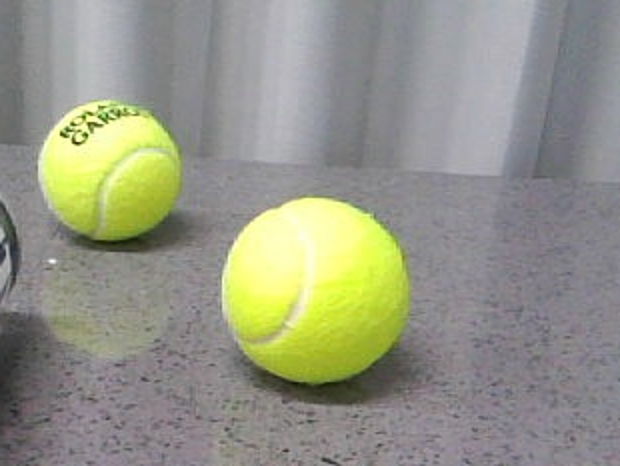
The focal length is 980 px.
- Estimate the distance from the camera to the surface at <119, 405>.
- 12.8 inches
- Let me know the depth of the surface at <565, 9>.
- 25.9 inches
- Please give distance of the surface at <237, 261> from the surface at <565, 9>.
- 15.4 inches
